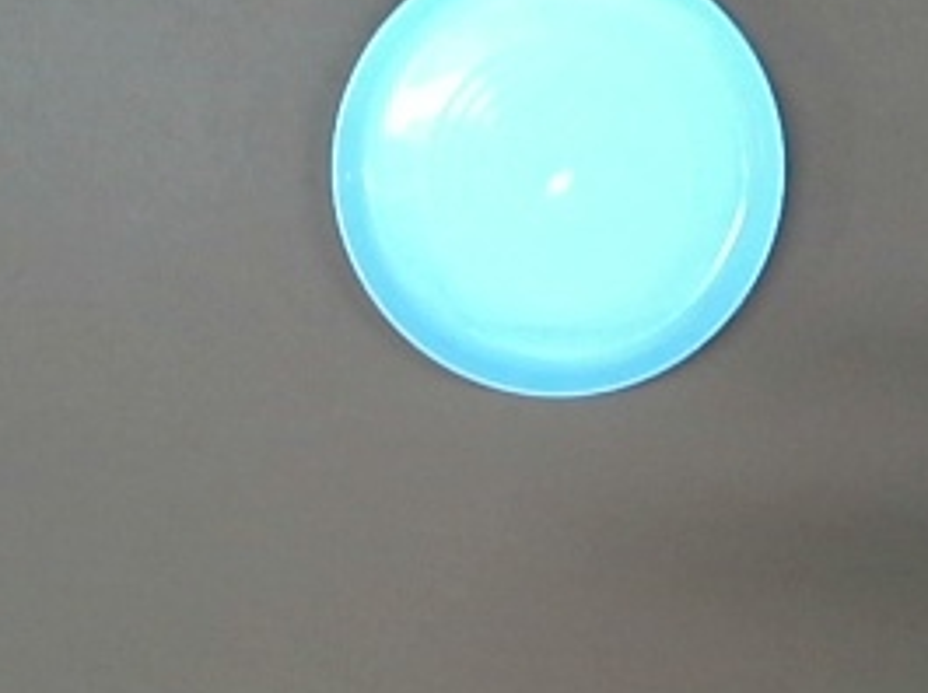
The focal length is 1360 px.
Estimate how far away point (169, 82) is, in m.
0.570
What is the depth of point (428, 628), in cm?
59.8
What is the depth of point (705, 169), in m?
0.565
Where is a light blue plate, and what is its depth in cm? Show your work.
Pixel: (555, 134)
Edges: (334, 169), (782, 169)
Size in the image = 782 - 334 = 448 px
Physical size: about 18.4 cm
Distance = focal length * physical size / size in the image = 1360 * 18.4 / 448 = 55.9 cm
